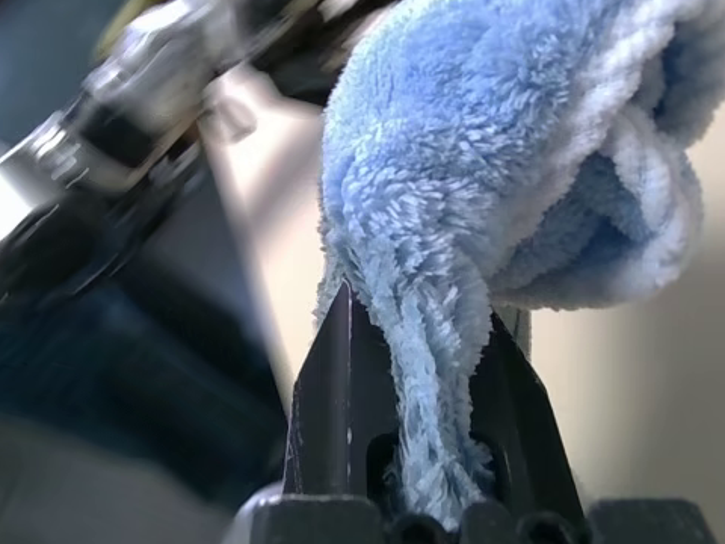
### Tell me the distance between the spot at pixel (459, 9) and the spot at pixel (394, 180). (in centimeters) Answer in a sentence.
Taking depth into account, the spot at pixel (459, 9) and the spot at pixel (394, 180) are 3.1 centimetres apart.

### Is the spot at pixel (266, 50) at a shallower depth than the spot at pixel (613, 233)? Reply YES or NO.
NO.

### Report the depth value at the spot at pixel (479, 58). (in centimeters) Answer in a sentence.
Measured from the camera, the spot at pixel (479, 58) is 9.1 centimetres away.

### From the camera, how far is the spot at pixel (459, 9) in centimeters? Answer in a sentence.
The spot at pixel (459, 9) is at a depth of 9.4 centimetres.

